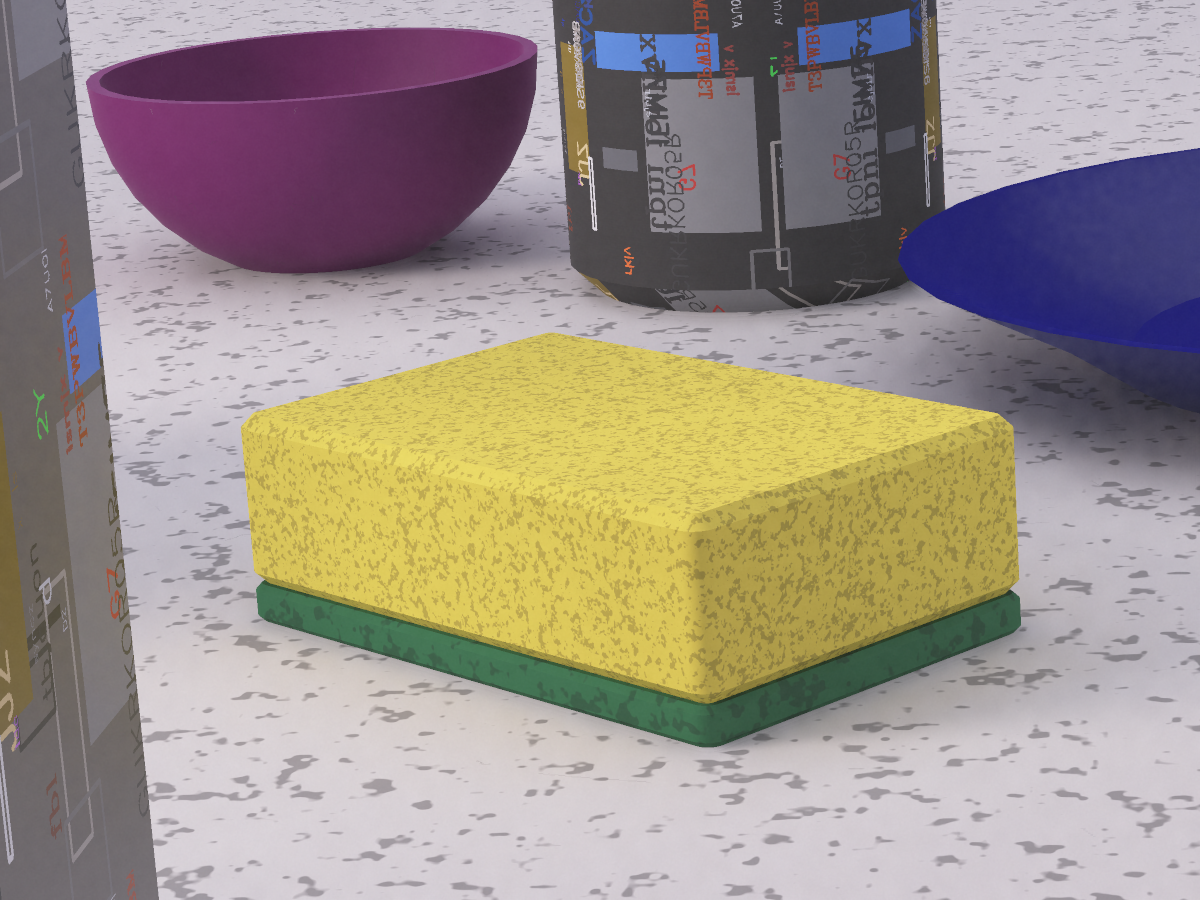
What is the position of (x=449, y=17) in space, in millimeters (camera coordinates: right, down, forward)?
(-49, -140, 1199)

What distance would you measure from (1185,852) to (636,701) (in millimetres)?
88

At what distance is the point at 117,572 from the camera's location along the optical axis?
1.220ft

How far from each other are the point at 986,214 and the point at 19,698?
0.418 metres

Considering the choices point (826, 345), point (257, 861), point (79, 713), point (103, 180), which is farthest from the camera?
point (103, 180)

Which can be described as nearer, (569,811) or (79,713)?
(79,713)

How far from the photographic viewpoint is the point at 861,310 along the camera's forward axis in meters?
0.753

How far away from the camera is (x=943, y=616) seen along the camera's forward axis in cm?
53.3

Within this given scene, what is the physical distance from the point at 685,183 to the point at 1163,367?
0.152m

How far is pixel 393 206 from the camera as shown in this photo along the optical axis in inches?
31.64

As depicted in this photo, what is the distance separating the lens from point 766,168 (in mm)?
744

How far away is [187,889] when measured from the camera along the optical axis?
46.5 centimetres

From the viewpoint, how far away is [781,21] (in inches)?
29.01

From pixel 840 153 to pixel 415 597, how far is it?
0.765ft

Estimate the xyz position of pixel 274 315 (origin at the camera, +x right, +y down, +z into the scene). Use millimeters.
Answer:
(-69, -29, 785)

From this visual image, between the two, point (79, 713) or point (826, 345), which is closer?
point (79, 713)

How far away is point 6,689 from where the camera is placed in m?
0.336
